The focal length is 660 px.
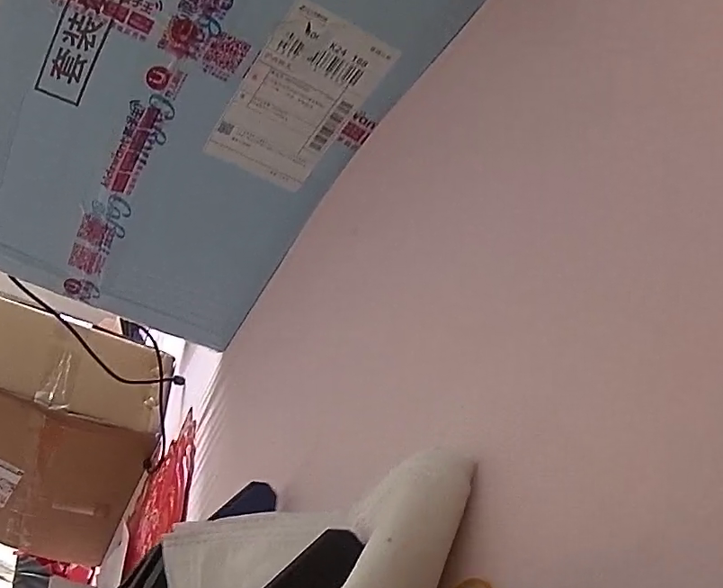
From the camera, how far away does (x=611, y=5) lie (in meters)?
0.25

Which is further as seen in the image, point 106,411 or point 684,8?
point 106,411

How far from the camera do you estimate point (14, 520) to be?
2.841 feet

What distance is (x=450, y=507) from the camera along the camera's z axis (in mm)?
192

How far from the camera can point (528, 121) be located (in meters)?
0.27

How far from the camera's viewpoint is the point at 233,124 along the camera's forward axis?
44.3 centimetres

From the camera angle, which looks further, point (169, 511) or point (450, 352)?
point (169, 511)

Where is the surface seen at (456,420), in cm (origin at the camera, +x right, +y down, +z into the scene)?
(3.2, 4.3, 22.3)

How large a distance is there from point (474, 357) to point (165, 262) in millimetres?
352

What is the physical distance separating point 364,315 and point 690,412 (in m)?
0.21

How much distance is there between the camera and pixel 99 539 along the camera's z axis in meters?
0.90

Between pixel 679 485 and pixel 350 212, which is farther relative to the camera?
pixel 350 212

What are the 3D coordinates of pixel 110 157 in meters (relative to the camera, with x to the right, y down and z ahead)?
(-0.181, -0.104, 0.455)

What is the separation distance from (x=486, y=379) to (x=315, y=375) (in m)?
0.16

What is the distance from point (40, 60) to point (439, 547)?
40.3 centimetres

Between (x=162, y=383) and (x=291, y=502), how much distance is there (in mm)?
525

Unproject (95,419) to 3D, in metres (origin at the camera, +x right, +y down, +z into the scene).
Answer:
(-0.311, 0.127, 0.728)

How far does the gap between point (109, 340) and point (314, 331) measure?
0.51 m

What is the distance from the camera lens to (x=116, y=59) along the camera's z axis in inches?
16.02

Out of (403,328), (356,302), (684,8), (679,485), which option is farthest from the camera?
(356,302)

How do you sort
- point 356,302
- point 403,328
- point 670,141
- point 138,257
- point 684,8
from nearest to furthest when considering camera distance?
point 670,141 → point 684,8 → point 403,328 → point 356,302 → point 138,257

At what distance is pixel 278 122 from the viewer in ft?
1.45

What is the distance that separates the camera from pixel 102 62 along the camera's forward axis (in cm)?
40.7
